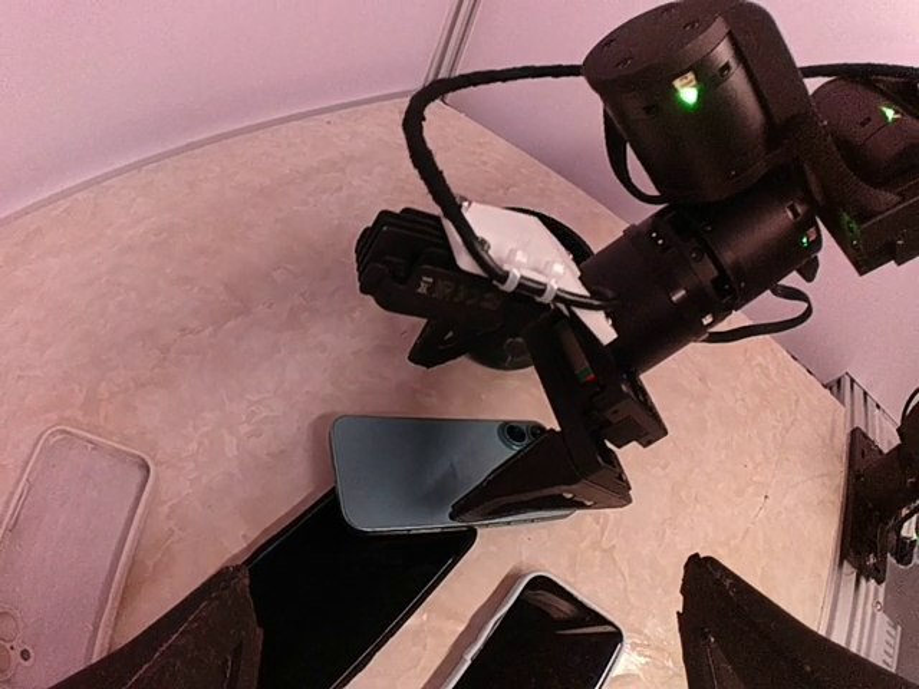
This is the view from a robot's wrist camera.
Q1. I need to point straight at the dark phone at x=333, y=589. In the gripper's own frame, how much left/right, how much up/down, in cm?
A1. left by 6.3 centimetres; down by 11.7 centimetres

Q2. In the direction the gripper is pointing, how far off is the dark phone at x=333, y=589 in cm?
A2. about 8.6 centimetres

